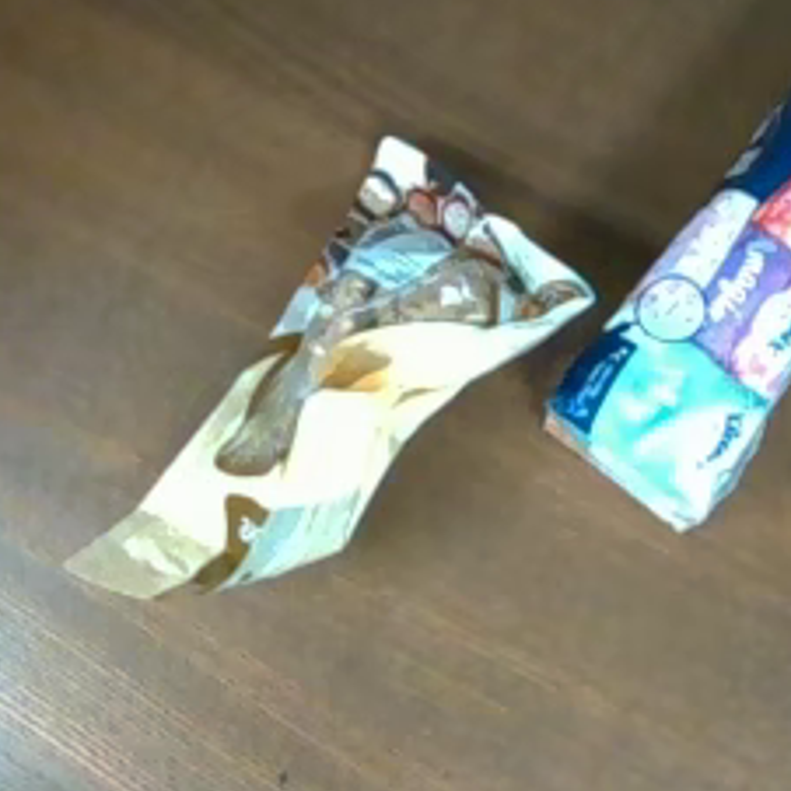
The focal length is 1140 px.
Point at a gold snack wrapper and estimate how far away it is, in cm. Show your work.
Pixel: (435, 295)
Endpoints: (211, 589), (492, 214)
Apparent size = sqrt((492 - 211)**2 + (589 - 214)**2) = 469 px
Actual size ~ 17.7 cm
Depth = focal length * actual size / apparent size = 1140 * 17.7 / 469 = 43.0 cm
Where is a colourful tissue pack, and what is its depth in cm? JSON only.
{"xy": [666, 393], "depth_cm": 41.9}
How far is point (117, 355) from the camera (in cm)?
48.6
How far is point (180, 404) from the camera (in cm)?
48.1
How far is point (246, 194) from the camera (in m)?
0.504
